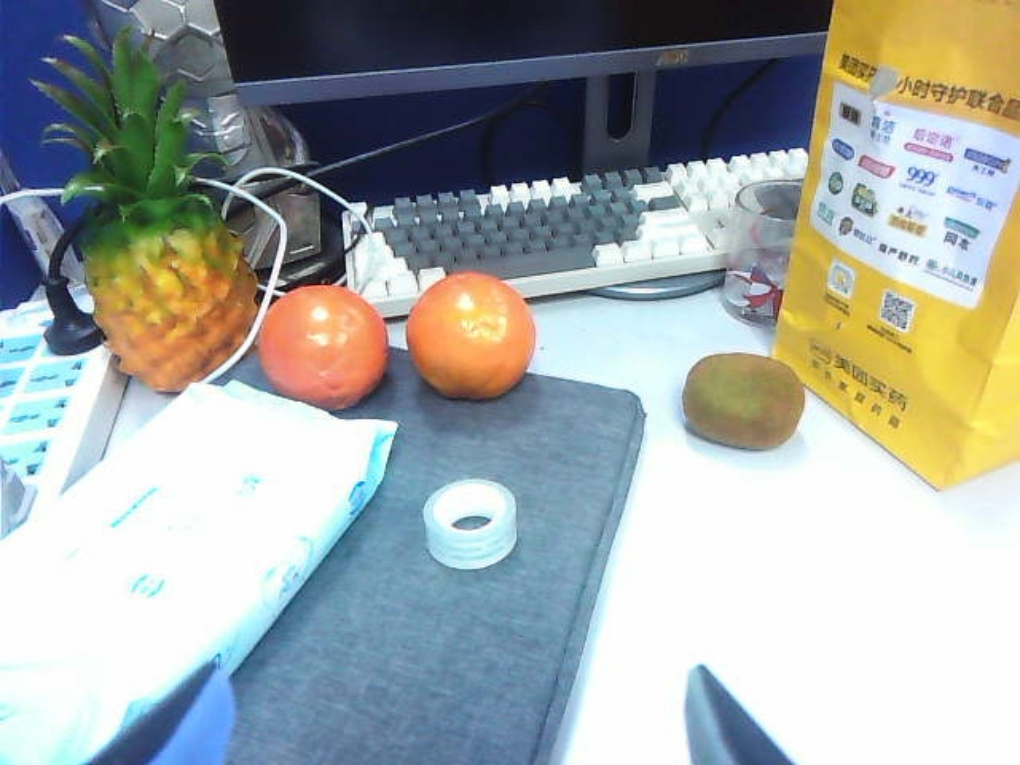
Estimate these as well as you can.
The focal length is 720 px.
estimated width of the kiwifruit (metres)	0.07
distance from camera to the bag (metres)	0.37
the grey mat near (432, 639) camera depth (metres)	0.33
